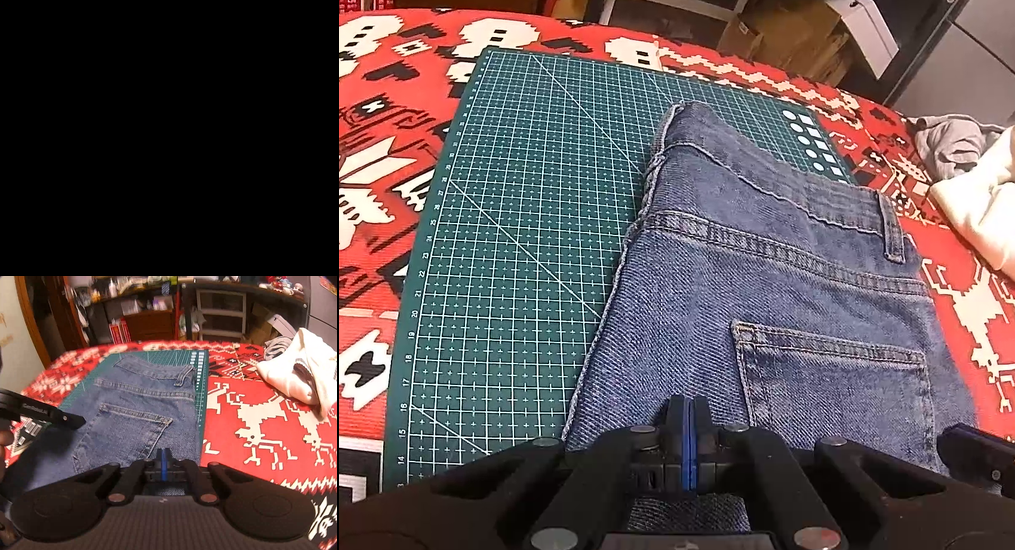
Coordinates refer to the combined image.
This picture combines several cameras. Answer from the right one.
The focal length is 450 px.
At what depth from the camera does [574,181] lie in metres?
0.234

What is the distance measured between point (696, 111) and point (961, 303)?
247 millimetres

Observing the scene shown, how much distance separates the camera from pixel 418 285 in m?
0.168

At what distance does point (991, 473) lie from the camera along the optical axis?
16.0 cm

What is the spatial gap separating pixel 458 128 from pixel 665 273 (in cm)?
16.5

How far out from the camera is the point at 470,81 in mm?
261

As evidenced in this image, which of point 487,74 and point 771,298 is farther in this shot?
point 487,74

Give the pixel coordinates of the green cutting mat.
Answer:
[521,225]

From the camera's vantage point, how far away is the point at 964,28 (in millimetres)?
984

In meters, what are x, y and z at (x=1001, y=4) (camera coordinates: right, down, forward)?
(0.968, -0.851, 0.884)

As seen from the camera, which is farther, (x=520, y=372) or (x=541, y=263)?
(x=541, y=263)

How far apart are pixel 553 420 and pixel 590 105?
213 mm

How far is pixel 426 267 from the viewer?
174 millimetres

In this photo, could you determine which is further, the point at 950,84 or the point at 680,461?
the point at 950,84

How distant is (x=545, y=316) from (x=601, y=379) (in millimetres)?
51

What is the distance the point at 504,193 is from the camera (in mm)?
213

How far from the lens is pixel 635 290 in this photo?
0.162 meters

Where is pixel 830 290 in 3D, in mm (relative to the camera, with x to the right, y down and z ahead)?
(75, 7, 209)
